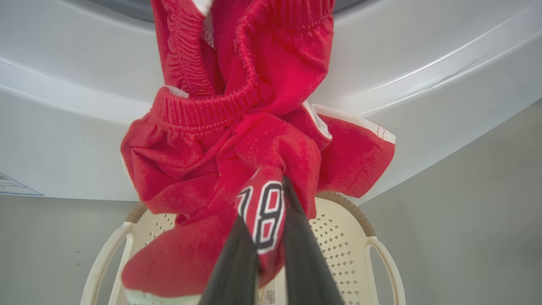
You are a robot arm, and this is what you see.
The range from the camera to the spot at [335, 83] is 6.5 inches.
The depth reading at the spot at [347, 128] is 5.6 inches.
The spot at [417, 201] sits 19.3 inches from the camera.
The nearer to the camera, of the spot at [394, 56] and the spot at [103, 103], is the spot at [394, 56].
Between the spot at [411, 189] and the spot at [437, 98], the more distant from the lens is the spot at [411, 189].
